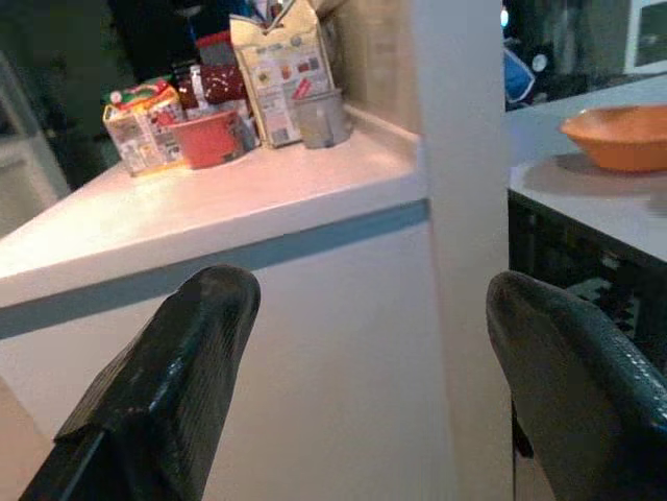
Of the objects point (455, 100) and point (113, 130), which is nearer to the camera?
point (455, 100)

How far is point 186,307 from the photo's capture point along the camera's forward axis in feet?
0.250

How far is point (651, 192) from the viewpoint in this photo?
19.83 inches

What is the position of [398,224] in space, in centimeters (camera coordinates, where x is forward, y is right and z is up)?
(51.1, 7.1, 3.0)

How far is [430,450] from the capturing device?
713 millimetres

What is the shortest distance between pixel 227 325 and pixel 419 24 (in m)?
0.418

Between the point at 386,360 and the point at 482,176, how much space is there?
0.282m

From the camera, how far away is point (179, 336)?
6.8cm

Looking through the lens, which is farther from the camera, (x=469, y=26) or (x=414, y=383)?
(x=414, y=383)

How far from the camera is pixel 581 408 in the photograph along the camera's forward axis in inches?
2.61

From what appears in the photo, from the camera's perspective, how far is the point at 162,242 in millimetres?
465

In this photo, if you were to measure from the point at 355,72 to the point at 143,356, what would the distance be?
707 millimetres

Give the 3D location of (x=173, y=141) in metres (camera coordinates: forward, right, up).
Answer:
(0.833, -0.324, 0.213)

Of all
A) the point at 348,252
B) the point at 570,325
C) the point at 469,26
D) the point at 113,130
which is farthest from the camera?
the point at 113,130

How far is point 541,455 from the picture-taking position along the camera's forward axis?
0.081 metres

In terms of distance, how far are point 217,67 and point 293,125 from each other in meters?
0.200

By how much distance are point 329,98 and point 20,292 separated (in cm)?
48.7

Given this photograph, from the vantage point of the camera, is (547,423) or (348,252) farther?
(348,252)

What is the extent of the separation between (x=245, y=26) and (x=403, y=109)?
40.6 cm

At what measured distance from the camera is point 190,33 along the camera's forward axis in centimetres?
89.2

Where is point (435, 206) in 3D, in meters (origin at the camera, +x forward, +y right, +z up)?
(0.503, 0.113, 0.052)

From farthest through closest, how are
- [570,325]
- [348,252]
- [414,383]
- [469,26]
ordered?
[414,383] > [348,252] > [469,26] > [570,325]

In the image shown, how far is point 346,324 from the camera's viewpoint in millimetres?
564
